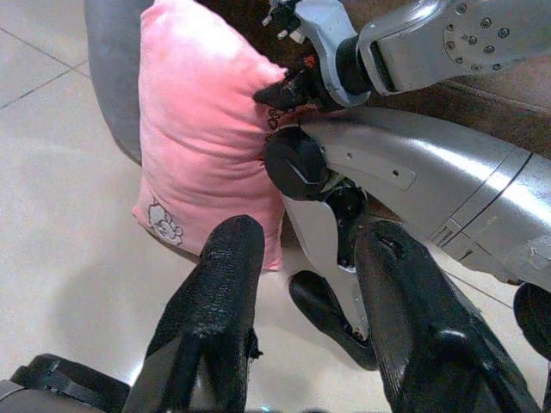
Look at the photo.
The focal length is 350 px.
Q1. What's the camera's distance to the spot at (118, 286)? Report lengths in inches.
A1. approximately 22.7 inches

Q2. What's the depth to the spot at (192, 69)? Report lengths in inches.
A2. approximately 16.6 inches

Q3. Compute the depth of the spot at (88, 199) in camera coordinates. Report lengths in inches.
A3. approximately 25.5 inches

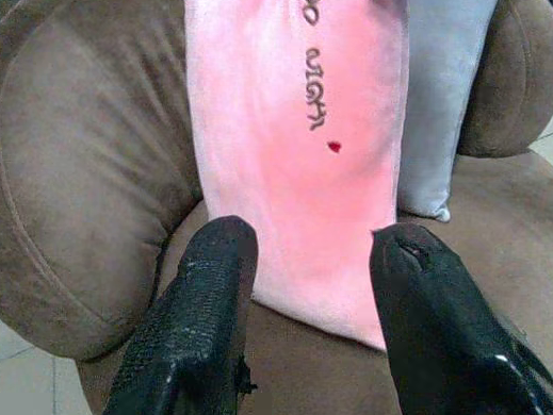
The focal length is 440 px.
Q4. What's the camera's distance to the spot at (208, 108)? Report lengths in inches.
A4. approximately 17.6 inches

Q5. What's the depth to the spot at (535, 279)? Report lengths in inches.
A5. approximately 21.5 inches

Q6. Compute the depth of the spot at (104, 281) in camera coordinates. Report lengths in inches.
A6. approximately 20.5 inches

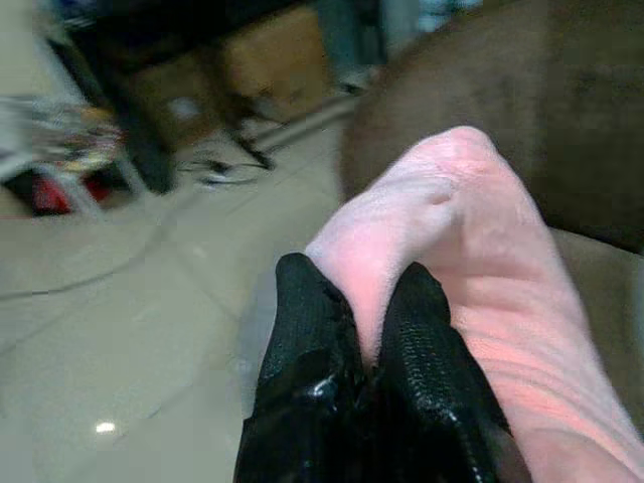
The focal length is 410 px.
Q7. What's the camera's distance to the spot at (565, 82)? Report lengths in inches.
A7. approximately 22.7 inches

Q8. What's the depth to the spot at (433, 202)? Report lengths in inches.
A8. approximately 4.0 inches

Q9. Compute the depth of the spot at (358, 349) in camera coordinates. Report lengths in inches.
A9. approximately 2.6 inches

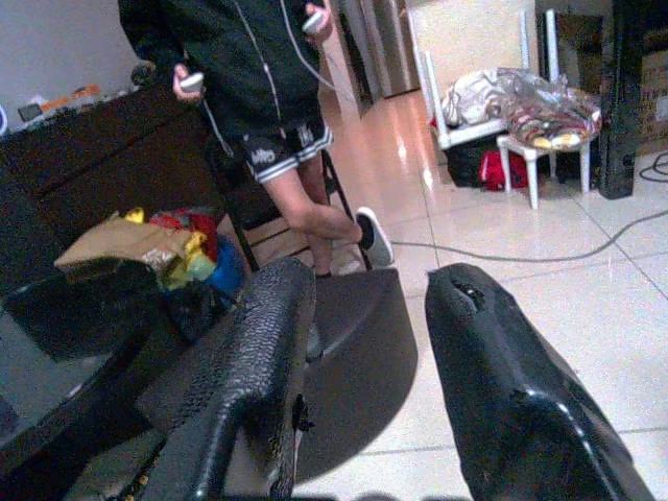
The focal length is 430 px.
Q10. What's the camera's distance to the spot at (402, 420)? Report lengths in inches.
A10. approximately 41.5 inches

Q11. What's the depth to the spot at (617, 186)? Report lengths in inches.
A11. approximately 58.9 inches

Q12. Compute the depth of the spot at (91, 402) in camera coordinates. Report lengths in inches.
A12. approximately 34.6 inches

